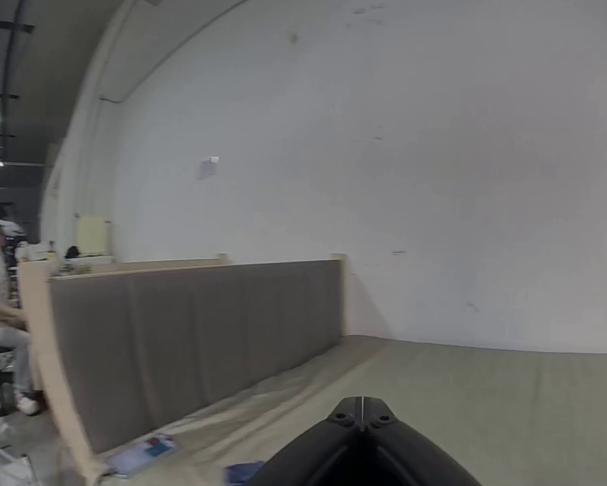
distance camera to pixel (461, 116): 104.5 cm
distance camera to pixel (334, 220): 138.8 cm
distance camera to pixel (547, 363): 66.8 cm
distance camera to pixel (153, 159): 251.3 cm
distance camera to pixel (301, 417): 57.9 cm
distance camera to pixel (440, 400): 58.3 cm
